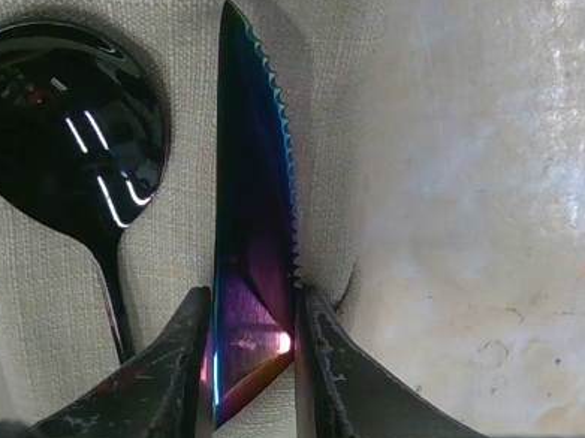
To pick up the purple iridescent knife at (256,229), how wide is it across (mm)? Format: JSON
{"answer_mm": 16}
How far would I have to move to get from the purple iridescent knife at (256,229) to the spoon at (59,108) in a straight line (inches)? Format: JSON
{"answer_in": 1.9}
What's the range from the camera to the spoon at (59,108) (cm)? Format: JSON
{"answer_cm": 12.9}
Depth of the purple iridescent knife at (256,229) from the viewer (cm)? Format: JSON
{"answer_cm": 13.8}
